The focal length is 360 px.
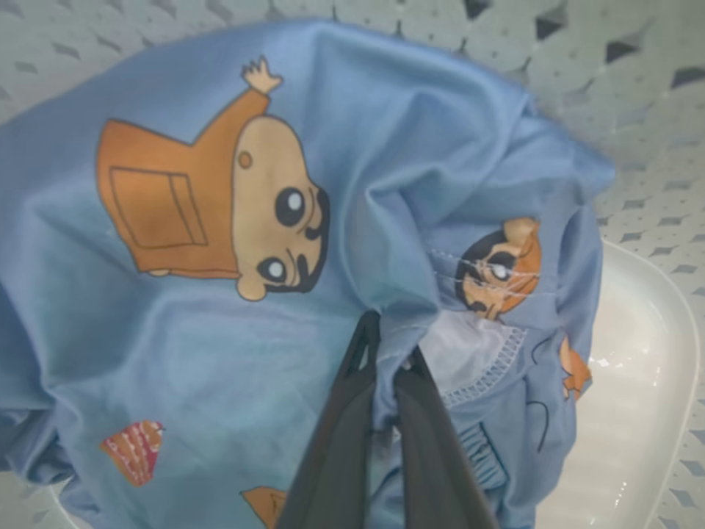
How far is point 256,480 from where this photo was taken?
10.7cm

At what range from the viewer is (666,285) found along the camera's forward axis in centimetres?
12.1

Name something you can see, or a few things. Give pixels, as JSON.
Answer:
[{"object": "clothes", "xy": [203, 220]}]

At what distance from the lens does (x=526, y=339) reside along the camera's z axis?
0.328 feet

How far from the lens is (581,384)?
0.382 feet

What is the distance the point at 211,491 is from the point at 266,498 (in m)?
0.016

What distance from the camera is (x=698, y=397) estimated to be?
12.3 centimetres

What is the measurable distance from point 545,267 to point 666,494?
122mm

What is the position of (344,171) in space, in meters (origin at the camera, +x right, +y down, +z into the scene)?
(-0.002, -0.022, 0.086)

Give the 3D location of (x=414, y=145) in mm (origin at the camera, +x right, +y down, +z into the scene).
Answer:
(14, -28, 82)

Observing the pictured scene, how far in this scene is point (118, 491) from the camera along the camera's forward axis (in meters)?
0.108

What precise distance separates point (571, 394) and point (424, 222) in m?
0.081

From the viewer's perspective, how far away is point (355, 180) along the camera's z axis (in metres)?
0.085

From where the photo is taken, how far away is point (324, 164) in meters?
0.089

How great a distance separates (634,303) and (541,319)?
65mm

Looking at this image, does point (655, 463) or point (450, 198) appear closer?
point (450, 198)

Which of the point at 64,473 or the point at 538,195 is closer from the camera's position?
the point at 538,195

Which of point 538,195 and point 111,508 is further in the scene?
point 111,508
